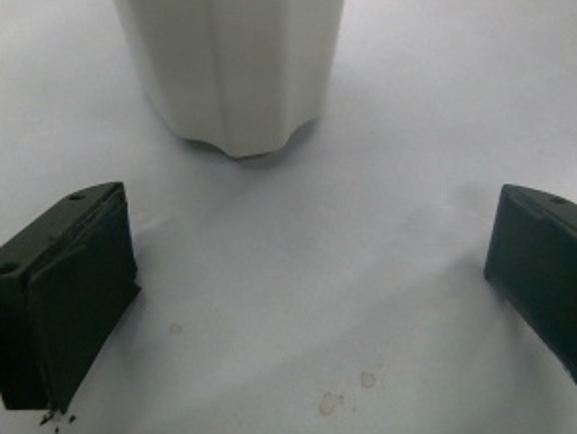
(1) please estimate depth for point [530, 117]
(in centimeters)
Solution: 12.5 cm
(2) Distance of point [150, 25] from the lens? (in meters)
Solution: 0.077 m
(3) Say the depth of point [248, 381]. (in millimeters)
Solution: 91 mm
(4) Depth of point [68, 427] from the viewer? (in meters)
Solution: 0.086 m
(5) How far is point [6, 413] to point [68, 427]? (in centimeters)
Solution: 1.2 cm
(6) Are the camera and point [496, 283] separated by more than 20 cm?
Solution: no
